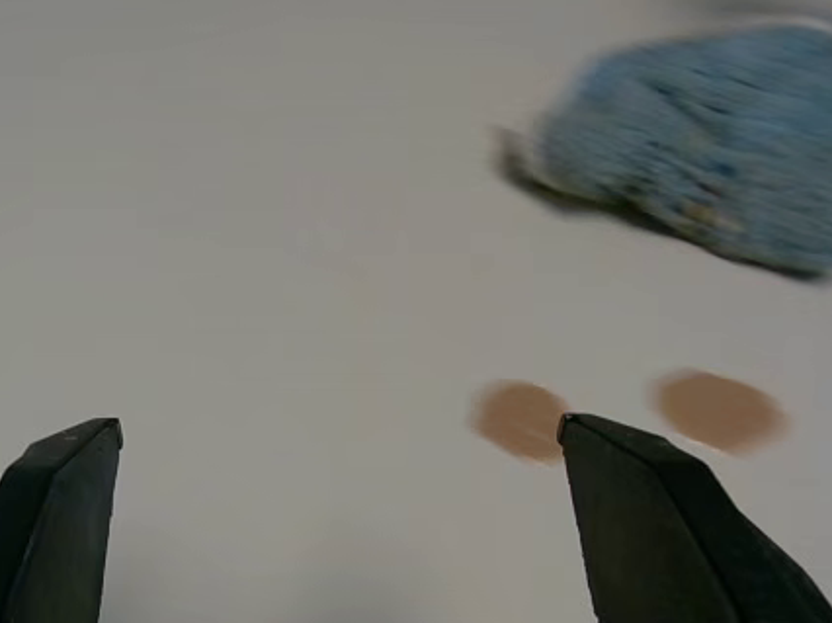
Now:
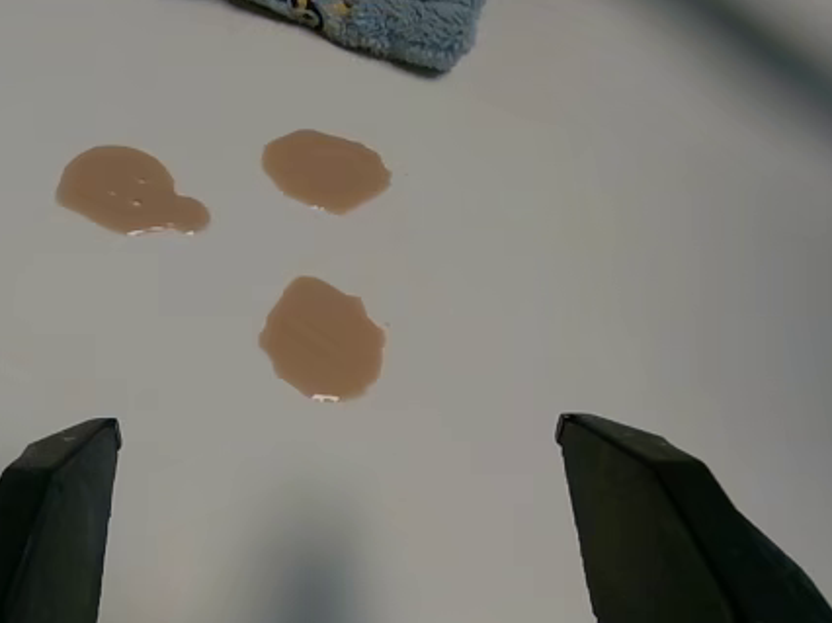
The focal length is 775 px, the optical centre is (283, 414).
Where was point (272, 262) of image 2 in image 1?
hidden
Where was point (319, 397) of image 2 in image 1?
hidden
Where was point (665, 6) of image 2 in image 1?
out of view
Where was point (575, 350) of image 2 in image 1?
out of view
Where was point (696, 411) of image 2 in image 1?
out of view
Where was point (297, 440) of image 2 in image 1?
out of view
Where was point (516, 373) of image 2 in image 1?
out of view
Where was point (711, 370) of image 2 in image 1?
out of view
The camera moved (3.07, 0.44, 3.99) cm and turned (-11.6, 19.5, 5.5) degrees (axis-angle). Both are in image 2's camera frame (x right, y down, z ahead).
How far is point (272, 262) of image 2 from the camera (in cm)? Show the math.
Same point in image 1: hidden, so can't triangulate
Estimated depth ≈ 22.6 cm
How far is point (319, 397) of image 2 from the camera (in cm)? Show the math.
Same point in image 1: hidden, so can't triangulate
Estimated depth ≈ 20.5 cm
